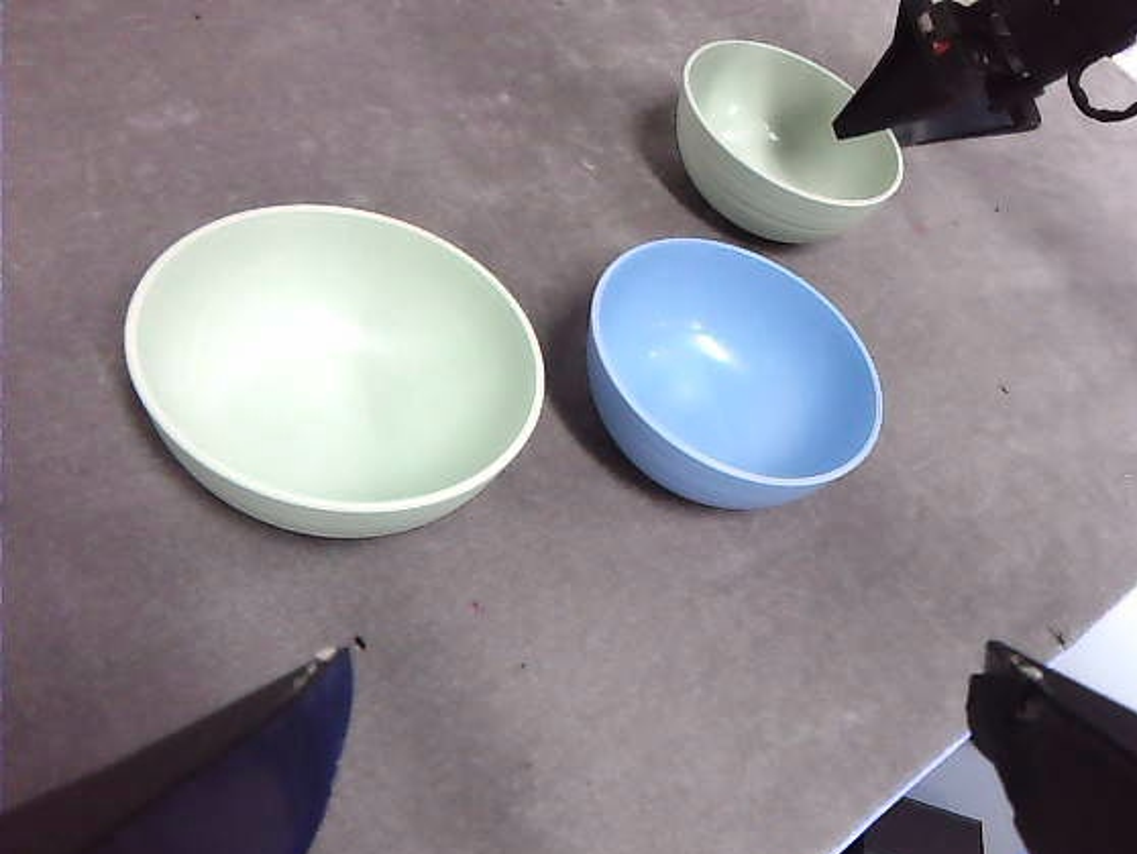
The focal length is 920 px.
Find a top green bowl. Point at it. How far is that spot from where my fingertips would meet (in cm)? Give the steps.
Where the fingertips would meet: at (666, 677), depth ≈ 13.3 cm
Top green bowl: at (736, 107), depth ≈ 56.6 cm
Forward = object depth - fingertip depth = 56.6 - 13.3 = 43.3 cm
Right of the fingertips ≈ 4.3 cm
Down from the fingertips ≈ -26.1 cm
Total distance = sqrt(forward^2 + right^2 + down^2) = sqrt(43.3^2 + 4.3^2 + (-26.1)^2) = 50.7 cm
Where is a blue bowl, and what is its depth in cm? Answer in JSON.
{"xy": [736, 388], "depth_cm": 45.2}
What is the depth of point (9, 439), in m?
0.318
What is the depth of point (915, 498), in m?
0.469
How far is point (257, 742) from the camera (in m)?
0.087
